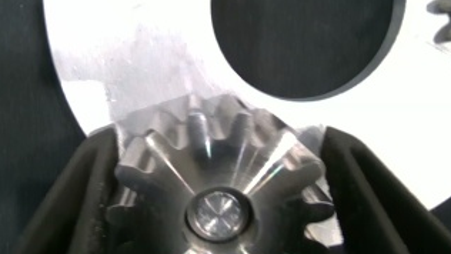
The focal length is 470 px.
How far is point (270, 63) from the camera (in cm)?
12.6
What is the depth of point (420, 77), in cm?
12.2
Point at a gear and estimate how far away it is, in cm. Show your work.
Location: (221, 199)
Endpoints: (131, 232), (318, 187)
Span in the image = √((318 - 131)² + (232 - 187)²) = 192 px
True span ≈ 4.4 cm
Depth = focal length · true span / span in the image = 470 · 4.4 / 192 = 10.8 cm
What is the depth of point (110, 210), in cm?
10.2
